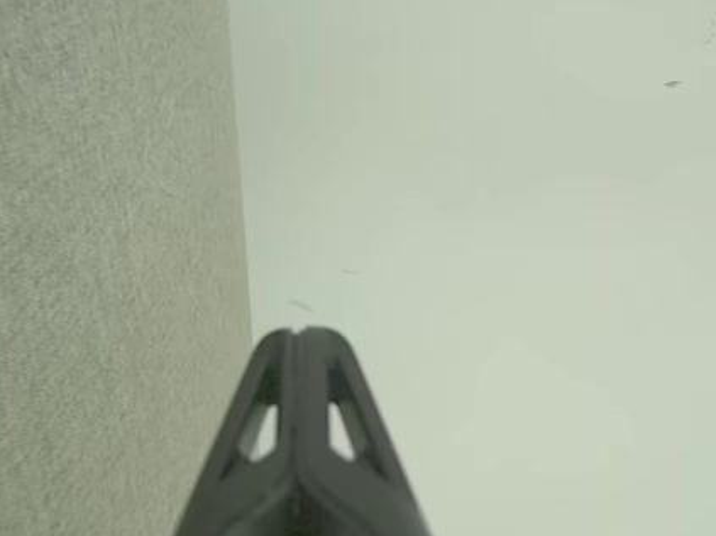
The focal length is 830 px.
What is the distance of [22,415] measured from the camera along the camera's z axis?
15.1 cm

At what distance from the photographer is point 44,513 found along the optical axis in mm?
162

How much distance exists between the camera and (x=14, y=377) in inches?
5.80

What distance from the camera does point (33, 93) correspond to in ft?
0.478
